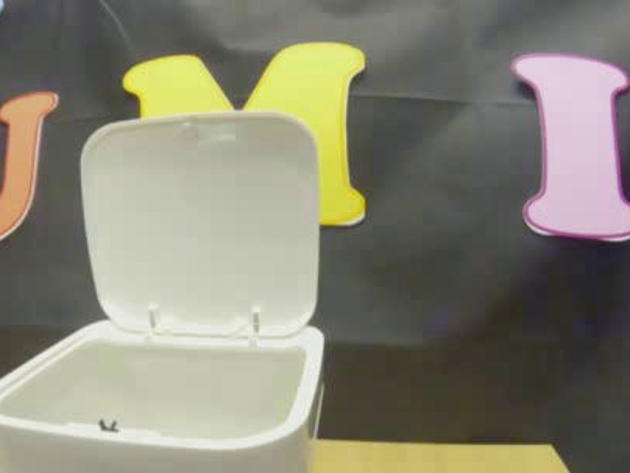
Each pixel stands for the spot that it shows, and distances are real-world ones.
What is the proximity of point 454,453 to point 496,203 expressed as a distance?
1.322ft

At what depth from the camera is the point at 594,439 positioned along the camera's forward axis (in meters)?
0.61

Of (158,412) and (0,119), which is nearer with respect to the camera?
(158,412)

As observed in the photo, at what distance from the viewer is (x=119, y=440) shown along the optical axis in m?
0.20

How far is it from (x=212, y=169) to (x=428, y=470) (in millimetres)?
519

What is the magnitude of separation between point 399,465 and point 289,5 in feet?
2.55

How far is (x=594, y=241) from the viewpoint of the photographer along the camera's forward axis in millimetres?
596

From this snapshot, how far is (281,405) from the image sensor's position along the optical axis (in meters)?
0.38

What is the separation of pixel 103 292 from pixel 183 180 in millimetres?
127

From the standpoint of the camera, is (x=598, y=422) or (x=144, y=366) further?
(x=598, y=422)

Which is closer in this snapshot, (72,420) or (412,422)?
(72,420)

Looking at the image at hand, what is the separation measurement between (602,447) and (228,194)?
67.3cm

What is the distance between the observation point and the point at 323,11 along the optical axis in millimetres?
678

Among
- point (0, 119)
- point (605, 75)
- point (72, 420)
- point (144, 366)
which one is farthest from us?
point (0, 119)

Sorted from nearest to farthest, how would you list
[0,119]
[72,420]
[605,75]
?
[72,420], [605,75], [0,119]

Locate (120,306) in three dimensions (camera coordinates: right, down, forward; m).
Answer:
(-0.163, 0.060, 0.396)

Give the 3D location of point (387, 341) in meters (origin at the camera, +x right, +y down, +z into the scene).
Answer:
(0.098, 0.156, 0.651)

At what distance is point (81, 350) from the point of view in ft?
1.16

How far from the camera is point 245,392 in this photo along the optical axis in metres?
0.38

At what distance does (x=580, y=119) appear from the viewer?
588mm

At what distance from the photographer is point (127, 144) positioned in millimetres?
369

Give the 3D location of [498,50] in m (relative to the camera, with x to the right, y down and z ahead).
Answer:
(0.248, -0.317, 0.630)

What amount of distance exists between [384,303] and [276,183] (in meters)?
0.34
